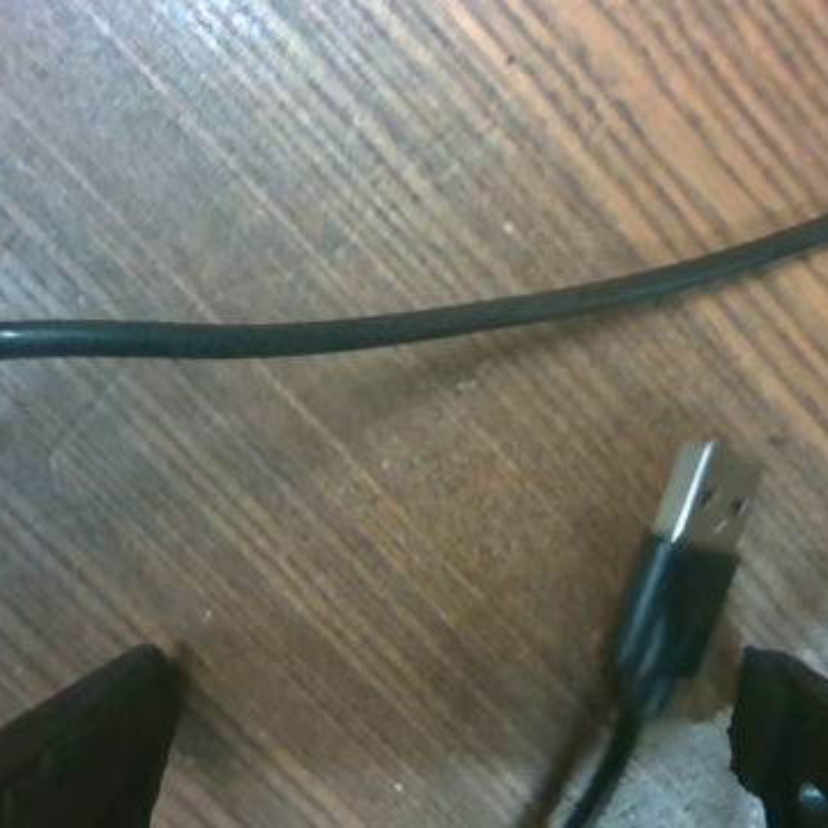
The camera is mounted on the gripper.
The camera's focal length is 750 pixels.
### How far laterally do the gripper fingers have to travel to be aligned with the USB plug near (702, 511) in cm?
Right 3.2 centimeters.

### How far should I advance the hand so its fingertips are level with the USB plug near (702, 511) in cm?
1.3 centimeters.

### Homework: in the wrist camera image, how far above or below the gripper axis is the USB plug near (702, 511) in cm?
Up 1.8 centimeters.

